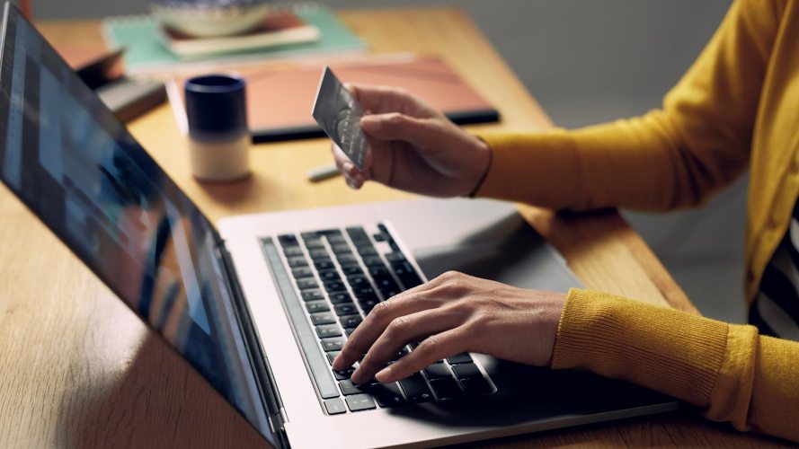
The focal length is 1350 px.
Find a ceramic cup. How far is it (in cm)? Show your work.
Pixel: (217, 127)
Endpoints: (213, 74), (222, 181)
Apparent span = sqrt((222 - 213)**2 + (181 - 74)**2) = 107 px
Real span ~ 9.9 cm
Depth = focal length * real span / apparent span = 1350 * 9.9 / 107 = 124.9 cm
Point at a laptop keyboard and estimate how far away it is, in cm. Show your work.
Pixel: (342, 303)
Endpoints: (290, 234), (427, 401)
Apparent span = sqrt((427 - 290)**2 + (401 - 234)**2) = 216 px
Real span ~ 16.5 cm
Depth = focal length * real span / apparent span = 1350 * 16.5 / 216 = 103.1 cm
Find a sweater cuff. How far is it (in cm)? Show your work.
Pixel: (640, 344)
Endpoints: (559, 324), (721, 364)
Apparent span = sqrt((721 - 559)**2 + (364 - 324)**2) = 167 px
Real span ~ 11.6 cm
Depth = focal length * real span / apparent span = 1350 * 11.6 / 167 = 93.8 cm
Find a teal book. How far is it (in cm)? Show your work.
Pixel: (164, 60)
Endpoints: (109, 46), (360, 39)
Apparent span = sqrt((360 - 109)**2 + (46 - 39)**2) = 251 px
Real span ~ 30.3 cm
Depth = focal length * real span / apparent span = 1350 * 30.3 / 251 = 163.0 cm
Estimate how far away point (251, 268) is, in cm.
106.8
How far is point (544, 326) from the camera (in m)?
0.94
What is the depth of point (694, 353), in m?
0.94
